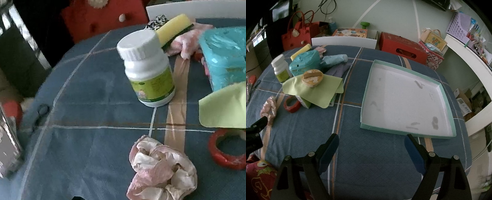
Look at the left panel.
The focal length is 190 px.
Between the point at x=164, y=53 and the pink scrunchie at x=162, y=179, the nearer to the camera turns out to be the pink scrunchie at x=162, y=179.
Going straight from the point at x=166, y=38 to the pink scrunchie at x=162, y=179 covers 9.3in.
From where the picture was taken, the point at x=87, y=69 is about 15.8in away.
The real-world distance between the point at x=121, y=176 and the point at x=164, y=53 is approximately 6.3in.
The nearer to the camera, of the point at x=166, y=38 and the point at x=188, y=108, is the point at x=188, y=108.
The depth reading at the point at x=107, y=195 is 7.7in.
